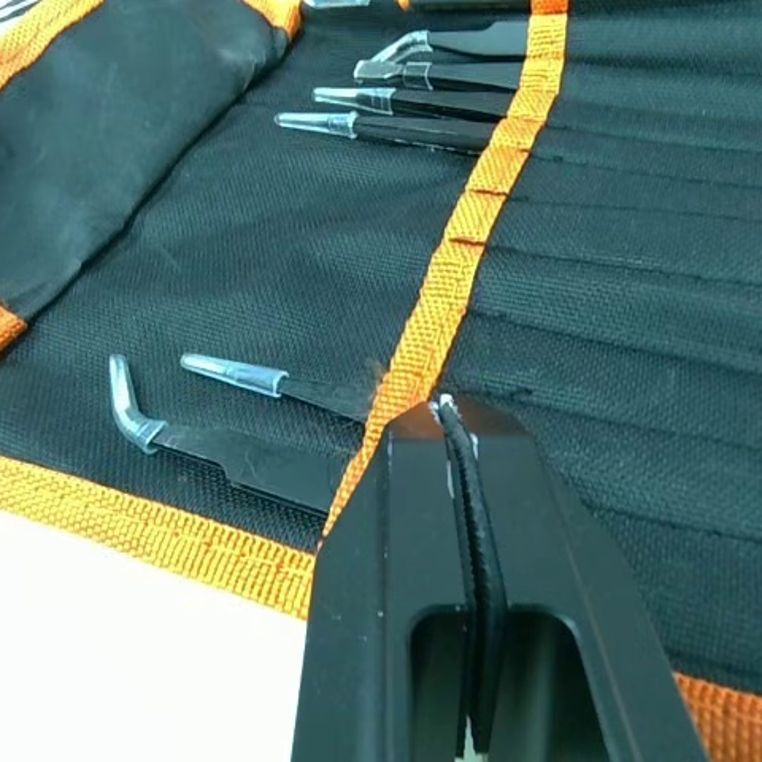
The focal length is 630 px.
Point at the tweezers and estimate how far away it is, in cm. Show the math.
Pixel: (421, 75)
Edges: (354, 75), (519, 77)
Size in the image = √((519 − 354)² + (77 − 75)²) = 165 px
Physical size ≈ 4.4 cm
Distance from the camera = focal length × physical size / size in the image = 630 × 4.4 / 165 = 16.8 cm
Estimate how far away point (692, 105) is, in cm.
13.9
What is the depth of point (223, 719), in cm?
8.7
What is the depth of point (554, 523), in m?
0.068
